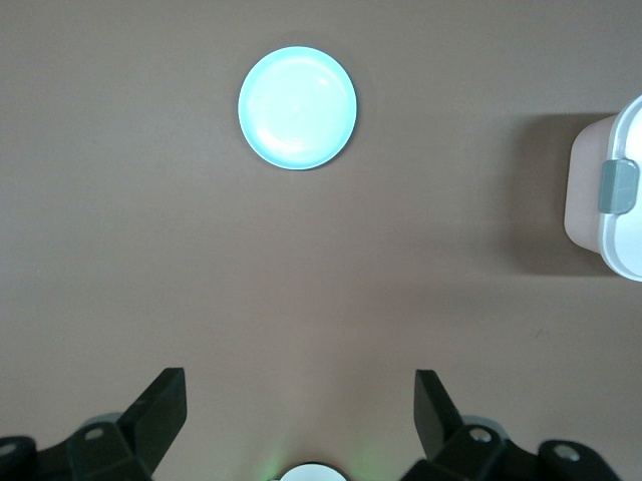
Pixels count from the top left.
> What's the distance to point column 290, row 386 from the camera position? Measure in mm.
About 699 millimeters.
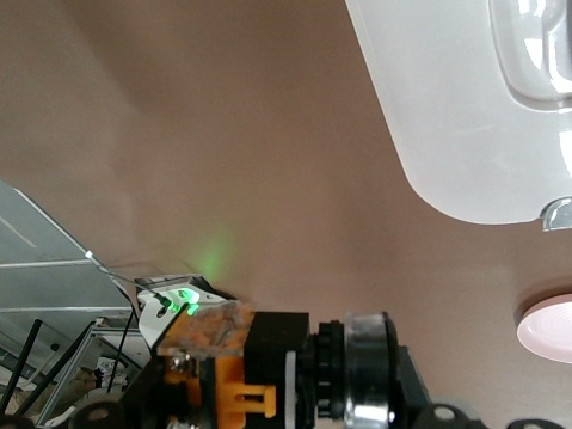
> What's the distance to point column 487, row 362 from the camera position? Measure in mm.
About 809 millimeters.
